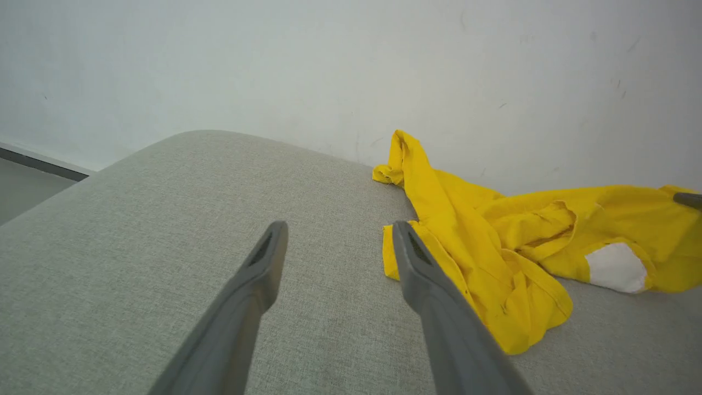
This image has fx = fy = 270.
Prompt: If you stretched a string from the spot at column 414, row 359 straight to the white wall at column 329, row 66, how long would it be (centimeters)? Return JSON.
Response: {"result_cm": 47.2}

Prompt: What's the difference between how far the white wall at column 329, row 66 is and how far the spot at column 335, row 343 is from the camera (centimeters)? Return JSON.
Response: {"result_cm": 31.7}

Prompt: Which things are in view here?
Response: Yellow cloth, grey surface, pale wall, gripper fingers

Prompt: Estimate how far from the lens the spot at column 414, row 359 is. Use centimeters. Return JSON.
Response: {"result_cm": 18.0}

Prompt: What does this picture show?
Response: A crumpled yellow cloth with a white patch lies on a grey fabric-like surface against a pale wall, with two dark gripper fingers in the foreground.

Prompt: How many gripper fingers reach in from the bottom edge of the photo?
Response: Two gripper fingers

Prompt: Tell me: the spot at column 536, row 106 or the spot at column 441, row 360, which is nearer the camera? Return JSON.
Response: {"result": "spot at column 441, row 360"}

